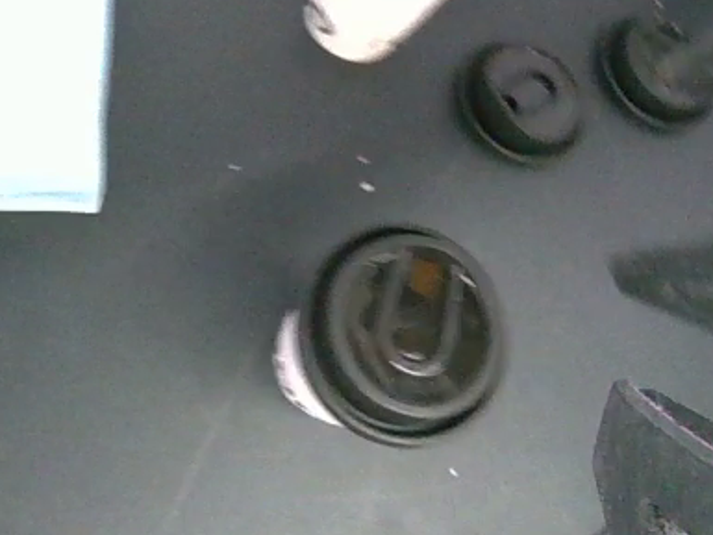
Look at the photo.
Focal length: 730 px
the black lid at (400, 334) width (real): 79 mm.
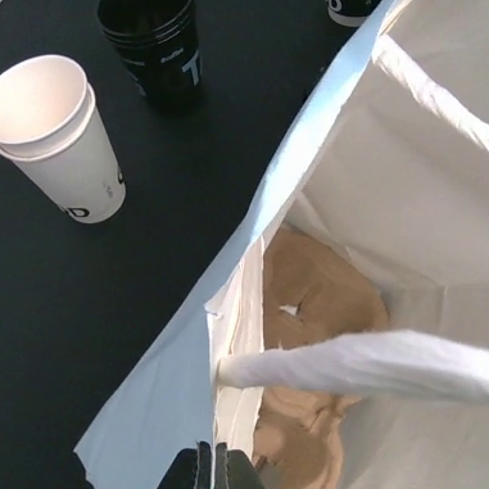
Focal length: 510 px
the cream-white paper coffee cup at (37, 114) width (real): 76 mm.
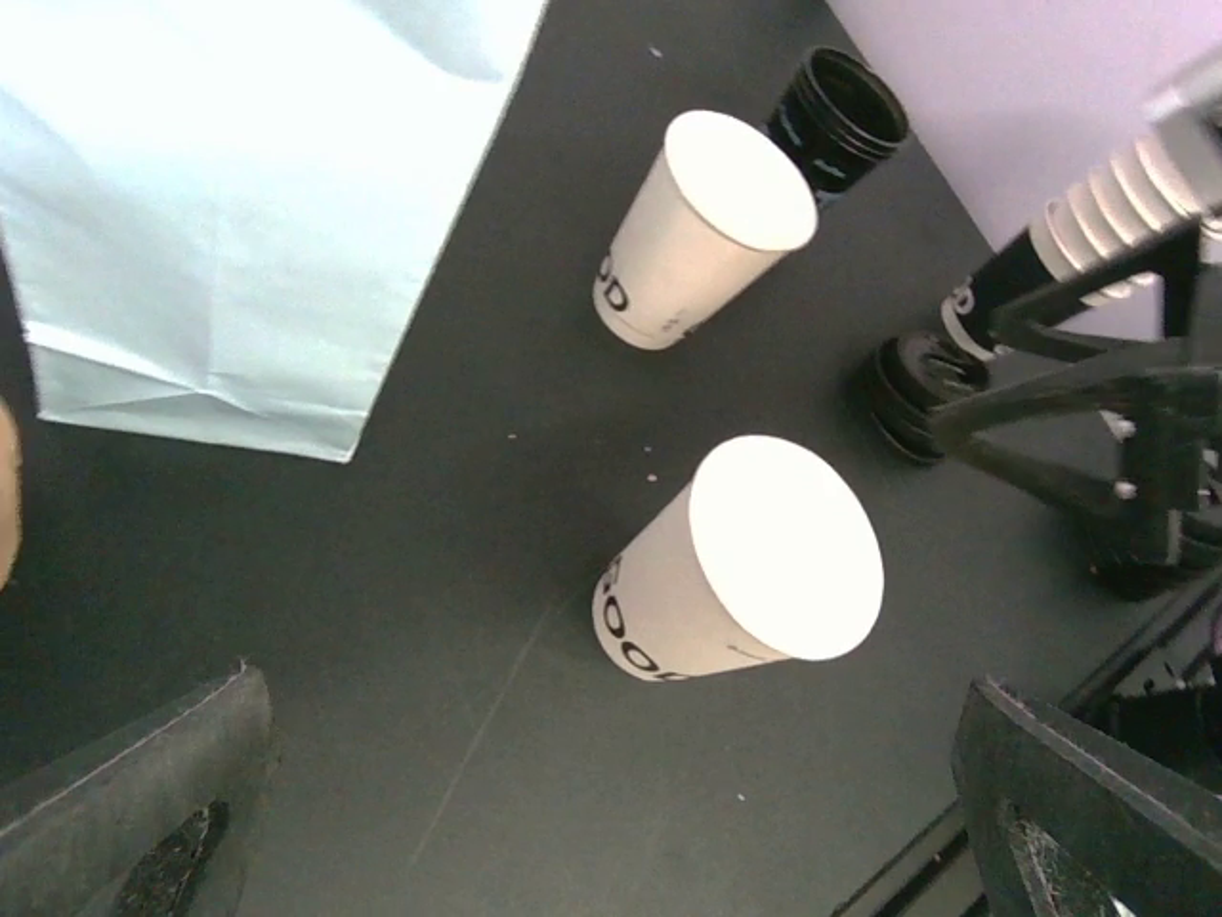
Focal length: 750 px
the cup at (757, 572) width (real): 81 mm.
